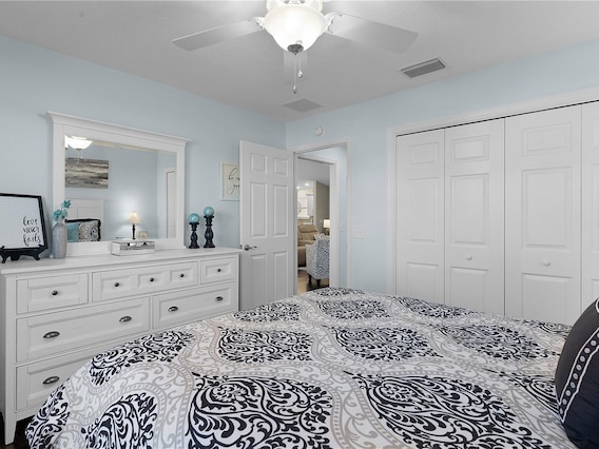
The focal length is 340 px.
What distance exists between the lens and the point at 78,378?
4.14 ft

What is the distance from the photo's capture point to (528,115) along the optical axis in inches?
105

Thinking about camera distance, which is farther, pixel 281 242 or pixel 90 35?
pixel 281 242

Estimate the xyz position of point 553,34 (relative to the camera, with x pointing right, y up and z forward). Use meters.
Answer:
(1.69, 1.27, 2.30)

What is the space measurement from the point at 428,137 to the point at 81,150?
9.67ft

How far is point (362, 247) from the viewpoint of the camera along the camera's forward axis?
362cm

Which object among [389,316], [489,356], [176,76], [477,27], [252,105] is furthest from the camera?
[252,105]

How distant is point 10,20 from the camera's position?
2.12 metres

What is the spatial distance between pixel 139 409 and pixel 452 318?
1.41 m

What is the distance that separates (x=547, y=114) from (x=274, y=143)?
2.73 metres

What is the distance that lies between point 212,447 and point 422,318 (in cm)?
122

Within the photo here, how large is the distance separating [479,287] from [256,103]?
279 cm

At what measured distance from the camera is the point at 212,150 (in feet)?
11.8

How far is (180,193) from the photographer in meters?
3.28

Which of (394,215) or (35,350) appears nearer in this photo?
(35,350)

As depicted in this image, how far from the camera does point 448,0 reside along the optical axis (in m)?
1.93

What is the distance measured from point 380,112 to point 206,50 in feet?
5.91

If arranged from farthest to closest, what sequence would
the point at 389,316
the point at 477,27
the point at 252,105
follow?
1. the point at 252,105
2. the point at 477,27
3. the point at 389,316

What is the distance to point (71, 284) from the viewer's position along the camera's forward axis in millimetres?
2149

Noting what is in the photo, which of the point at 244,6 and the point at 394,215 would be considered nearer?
the point at 244,6

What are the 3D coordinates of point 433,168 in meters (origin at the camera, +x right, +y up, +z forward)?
(1.24, 0.52, 3.16)

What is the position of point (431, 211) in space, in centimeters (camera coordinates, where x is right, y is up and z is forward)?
(122, 12, 318)

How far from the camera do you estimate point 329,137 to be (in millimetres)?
3914
